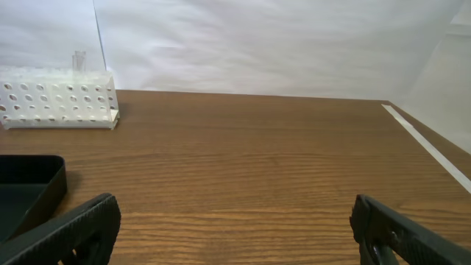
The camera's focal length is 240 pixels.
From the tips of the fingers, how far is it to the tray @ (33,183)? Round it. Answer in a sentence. Measured from the fingertips, the tray @ (33,183) is 35 cm away.
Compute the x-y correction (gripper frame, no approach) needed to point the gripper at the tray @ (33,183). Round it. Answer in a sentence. In the gripper's frame, pointing the fingers straight at the tray @ (33,183) calls for a shift of 27 cm left and 13 cm down.
